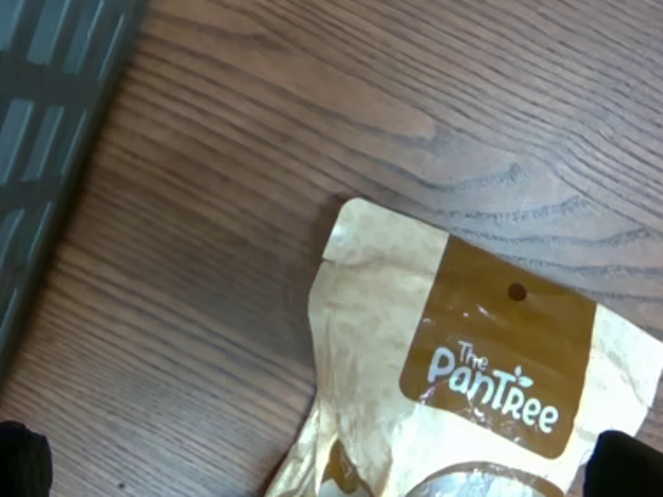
Question: does the tool need to go right to center on the brown Pantree pouch
Answer: yes

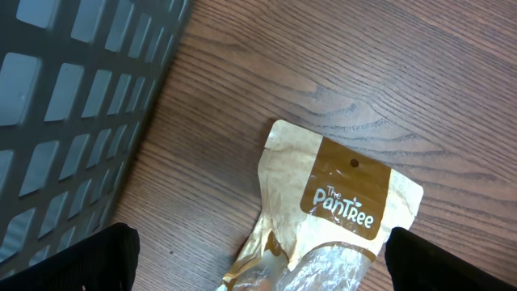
Question: does the tool need to go right to center on the grey plastic basket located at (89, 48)
Answer: no

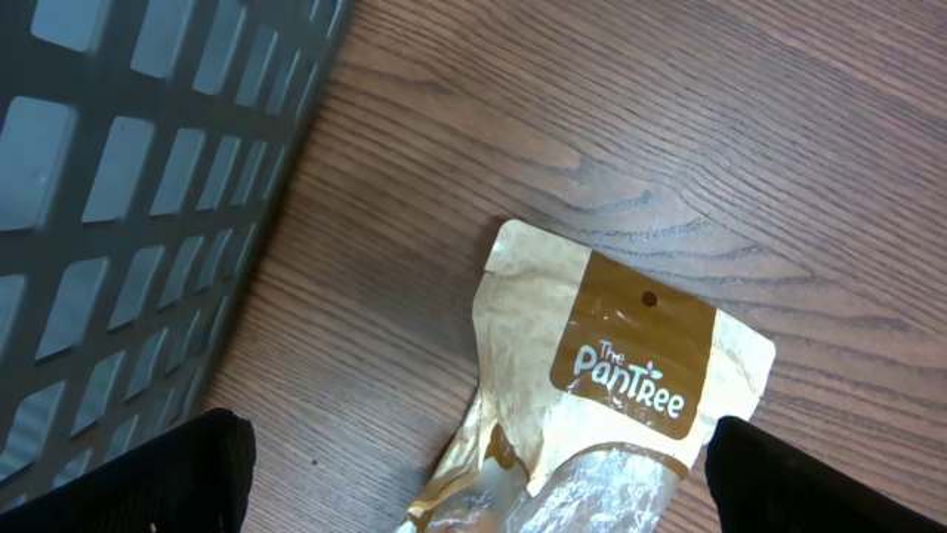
Question: does the tool need to go right to center on the brown Pantree pouch
Answer: yes

